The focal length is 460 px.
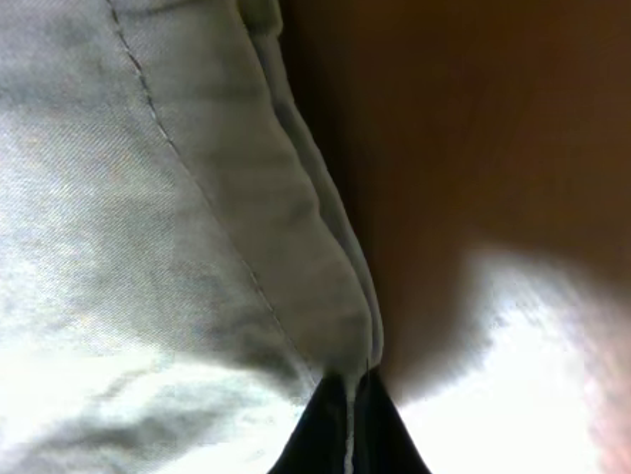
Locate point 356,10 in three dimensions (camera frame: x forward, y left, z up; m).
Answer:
(0.068, -0.006, 0.033)

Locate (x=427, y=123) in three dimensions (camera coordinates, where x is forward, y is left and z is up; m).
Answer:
(0.072, -0.018, 0.018)

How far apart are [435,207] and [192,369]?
6.9 centimetres

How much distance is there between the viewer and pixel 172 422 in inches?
4.59

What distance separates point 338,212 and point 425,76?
3.1 cm

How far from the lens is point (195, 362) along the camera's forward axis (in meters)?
0.109

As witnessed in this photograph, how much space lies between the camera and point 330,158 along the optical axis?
0.085m

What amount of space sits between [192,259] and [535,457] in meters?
0.083

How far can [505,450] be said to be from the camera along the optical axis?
93mm

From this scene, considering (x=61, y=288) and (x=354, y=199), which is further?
(x=61, y=288)

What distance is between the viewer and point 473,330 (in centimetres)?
8.4

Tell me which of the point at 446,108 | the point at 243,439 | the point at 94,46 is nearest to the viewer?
the point at 446,108

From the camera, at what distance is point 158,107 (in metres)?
0.093

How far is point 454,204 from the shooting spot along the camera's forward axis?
76 millimetres

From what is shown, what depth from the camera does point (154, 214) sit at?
0.101 m

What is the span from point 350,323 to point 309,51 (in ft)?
0.173

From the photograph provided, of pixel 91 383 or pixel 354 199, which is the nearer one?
pixel 354 199
